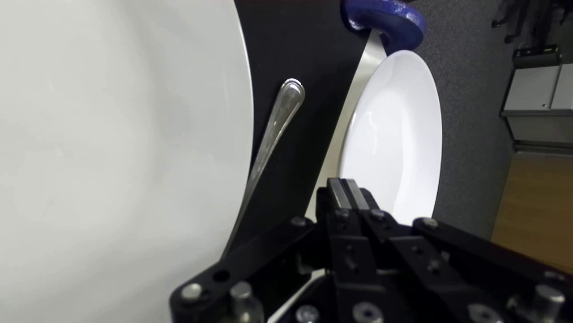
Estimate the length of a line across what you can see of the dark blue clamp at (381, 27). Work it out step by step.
Real span ≈ 6.0 cm
Edges: (345, 27), (425, 27)
Span in pixels = 425 - 345 = 80 px
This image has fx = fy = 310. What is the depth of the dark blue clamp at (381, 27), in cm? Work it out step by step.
Depth = focal length · real span / span in pixels = 310 · 6.0 / 80 = 23.2 cm
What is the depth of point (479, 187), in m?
2.656
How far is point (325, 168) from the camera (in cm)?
21.9
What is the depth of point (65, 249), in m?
0.118
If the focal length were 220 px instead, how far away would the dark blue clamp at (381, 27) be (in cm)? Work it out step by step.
Depth = focal length · real span / span in pixels = 220 · 6.0 / 80 = 16.5 cm
